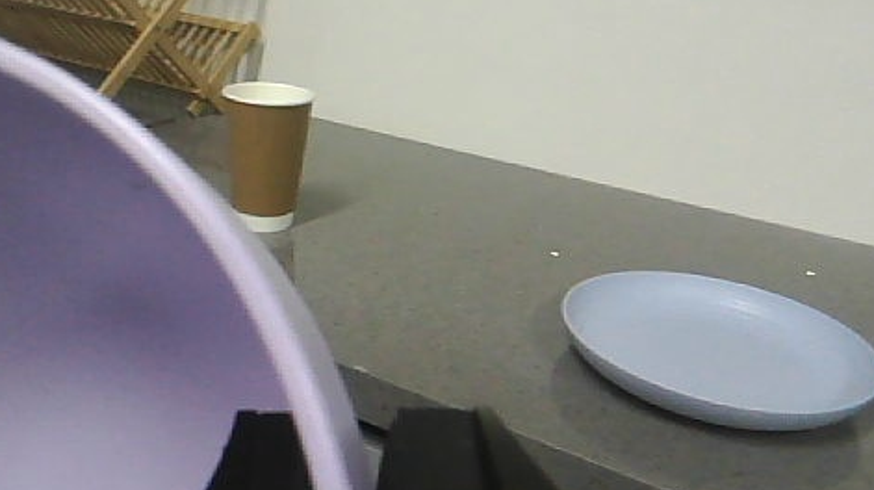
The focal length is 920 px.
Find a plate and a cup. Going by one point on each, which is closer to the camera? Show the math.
Plate: at (711, 349), depth ≈ 72.2 cm
Cup: at (266, 112), depth ≈ 85.0 cm
Comparison: 72.2 < 85.0
Answer: plate
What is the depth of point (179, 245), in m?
0.132
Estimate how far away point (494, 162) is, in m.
1.211
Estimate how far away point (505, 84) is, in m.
1.208
